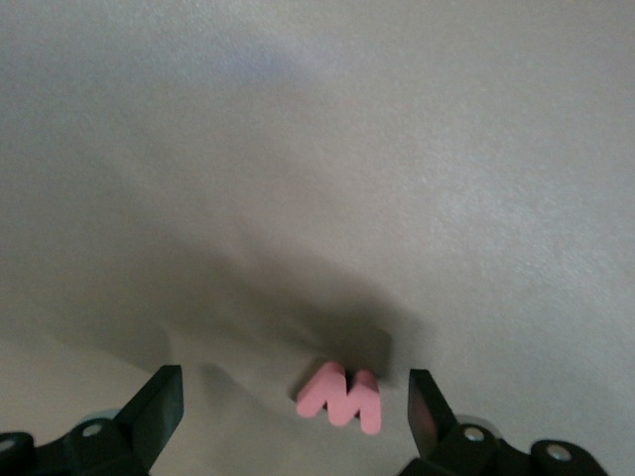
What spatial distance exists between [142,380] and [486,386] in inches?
5.64

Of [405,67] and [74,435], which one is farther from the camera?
[405,67]

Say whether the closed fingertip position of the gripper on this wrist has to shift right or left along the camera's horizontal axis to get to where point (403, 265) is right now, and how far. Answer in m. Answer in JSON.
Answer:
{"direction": "right", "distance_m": 0.042}

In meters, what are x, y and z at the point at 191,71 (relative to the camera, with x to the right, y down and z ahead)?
(-0.044, -0.059, 0.131)

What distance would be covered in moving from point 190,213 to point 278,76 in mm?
58

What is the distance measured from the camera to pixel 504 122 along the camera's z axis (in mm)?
134

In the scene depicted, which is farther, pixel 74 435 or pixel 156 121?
pixel 156 121

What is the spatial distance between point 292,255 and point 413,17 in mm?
92

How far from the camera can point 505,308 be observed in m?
0.15

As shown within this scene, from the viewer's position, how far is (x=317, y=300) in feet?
0.49

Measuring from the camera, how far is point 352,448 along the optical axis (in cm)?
16.6

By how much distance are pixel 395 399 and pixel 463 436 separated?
0.06 metres

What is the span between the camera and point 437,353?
0.15m

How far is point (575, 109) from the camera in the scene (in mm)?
132

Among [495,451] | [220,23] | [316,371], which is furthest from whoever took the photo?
[316,371]

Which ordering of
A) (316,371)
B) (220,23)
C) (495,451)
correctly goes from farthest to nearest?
(316,371) > (220,23) > (495,451)

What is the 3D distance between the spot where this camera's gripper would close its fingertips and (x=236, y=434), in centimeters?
3.3

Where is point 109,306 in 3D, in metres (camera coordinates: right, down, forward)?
(-0.084, 0.026, 0.152)

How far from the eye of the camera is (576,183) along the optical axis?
0.14 meters

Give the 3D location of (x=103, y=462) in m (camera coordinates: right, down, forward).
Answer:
(-0.049, 0.050, 0.087)

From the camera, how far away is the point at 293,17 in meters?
0.13

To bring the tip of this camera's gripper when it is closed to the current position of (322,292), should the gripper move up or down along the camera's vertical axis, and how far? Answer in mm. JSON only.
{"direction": "up", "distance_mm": 43}

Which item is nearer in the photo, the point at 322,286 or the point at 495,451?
the point at 495,451

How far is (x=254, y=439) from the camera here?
166 millimetres

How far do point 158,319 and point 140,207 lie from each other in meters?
0.04

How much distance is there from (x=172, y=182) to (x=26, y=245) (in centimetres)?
6.4

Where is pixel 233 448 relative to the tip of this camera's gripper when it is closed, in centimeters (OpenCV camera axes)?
(-2.8, 2.8, 0.3)
